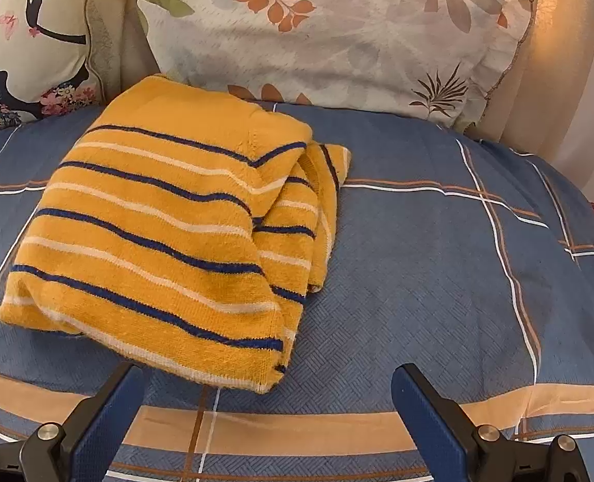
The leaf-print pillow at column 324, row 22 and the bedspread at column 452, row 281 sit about 28.3cm from each other.
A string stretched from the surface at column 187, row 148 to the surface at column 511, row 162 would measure 41.3cm.
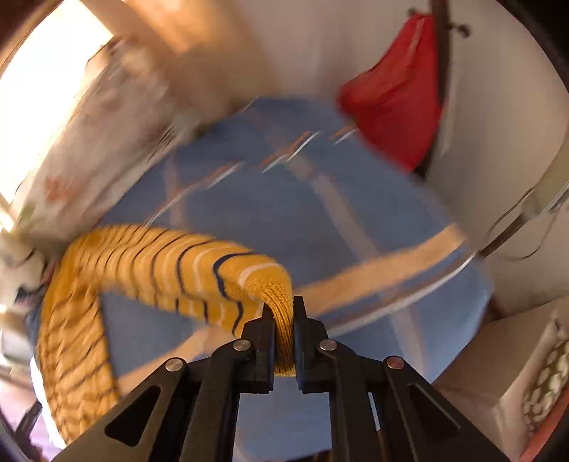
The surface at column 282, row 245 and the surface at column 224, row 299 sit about 8.0cm from each other.
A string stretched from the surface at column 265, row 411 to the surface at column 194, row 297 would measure 11.8cm.
